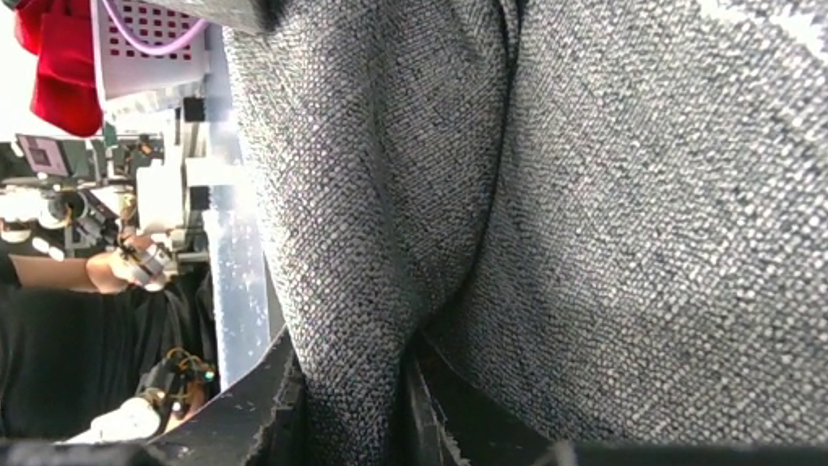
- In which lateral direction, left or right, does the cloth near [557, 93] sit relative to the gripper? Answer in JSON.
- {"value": "right"}
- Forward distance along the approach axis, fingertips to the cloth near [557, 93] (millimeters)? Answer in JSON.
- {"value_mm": 6}
